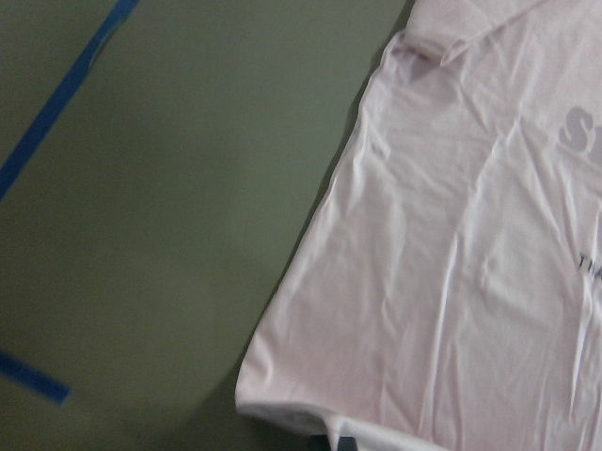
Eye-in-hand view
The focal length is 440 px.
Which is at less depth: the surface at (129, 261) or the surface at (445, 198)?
The surface at (129, 261).

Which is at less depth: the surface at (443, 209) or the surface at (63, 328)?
The surface at (63, 328).

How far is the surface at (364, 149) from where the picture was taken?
0.296 m.

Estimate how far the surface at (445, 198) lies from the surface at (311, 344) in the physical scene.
0.136 m.

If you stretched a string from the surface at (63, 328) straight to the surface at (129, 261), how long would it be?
0.052 m.

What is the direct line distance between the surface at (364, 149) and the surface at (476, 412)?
0.195 m.

